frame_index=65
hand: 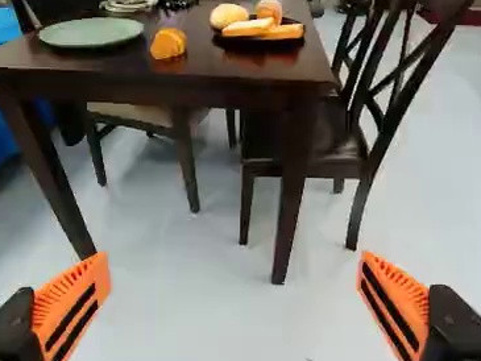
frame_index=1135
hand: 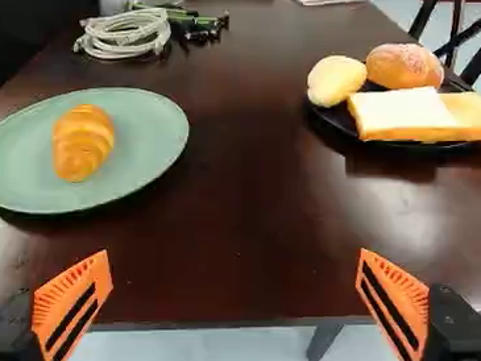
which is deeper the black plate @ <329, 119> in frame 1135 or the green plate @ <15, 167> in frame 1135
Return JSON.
{"result": "black plate"}
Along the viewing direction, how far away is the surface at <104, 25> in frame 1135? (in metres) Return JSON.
{"result_m": 0.683}
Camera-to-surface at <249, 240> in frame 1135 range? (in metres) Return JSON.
{"result_m": 0.299}
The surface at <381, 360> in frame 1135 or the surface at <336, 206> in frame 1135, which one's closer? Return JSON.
{"result": "surface at <336, 206> in frame 1135"}
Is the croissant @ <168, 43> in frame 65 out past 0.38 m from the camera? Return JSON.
{"result": true}
